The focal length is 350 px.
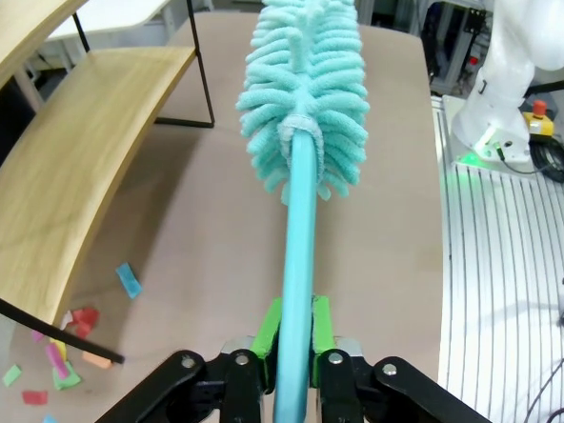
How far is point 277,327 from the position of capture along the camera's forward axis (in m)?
0.124

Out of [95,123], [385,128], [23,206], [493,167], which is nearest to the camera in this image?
[23,206]

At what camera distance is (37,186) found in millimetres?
325

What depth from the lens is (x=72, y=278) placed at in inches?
10.94

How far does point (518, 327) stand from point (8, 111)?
105.2cm

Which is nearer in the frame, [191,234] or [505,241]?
[191,234]

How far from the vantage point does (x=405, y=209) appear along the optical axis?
49.1 cm

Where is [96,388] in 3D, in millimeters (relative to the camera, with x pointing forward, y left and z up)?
(359, 240, -224)

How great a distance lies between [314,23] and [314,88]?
0.049 meters

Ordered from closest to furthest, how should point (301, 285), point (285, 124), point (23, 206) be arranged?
point (301, 285) < point (285, 124) < point (23, 206)

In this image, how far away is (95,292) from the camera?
1.402 feet

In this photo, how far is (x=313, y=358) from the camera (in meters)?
0.114

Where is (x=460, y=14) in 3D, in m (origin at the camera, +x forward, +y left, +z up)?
(1.664, -1.072, 1.205)

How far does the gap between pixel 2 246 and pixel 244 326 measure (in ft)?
0.994

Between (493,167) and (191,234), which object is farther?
(493,167)

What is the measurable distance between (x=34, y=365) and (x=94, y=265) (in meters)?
0.180

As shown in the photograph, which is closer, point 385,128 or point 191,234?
point 191,234

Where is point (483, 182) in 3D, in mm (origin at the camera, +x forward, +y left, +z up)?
(683, -450, 67)

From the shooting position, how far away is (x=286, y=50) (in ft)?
0.521

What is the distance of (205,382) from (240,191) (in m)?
0.423

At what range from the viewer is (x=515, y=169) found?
2.272 ft

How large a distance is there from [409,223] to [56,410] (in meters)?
0.565

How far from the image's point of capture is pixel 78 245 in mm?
287
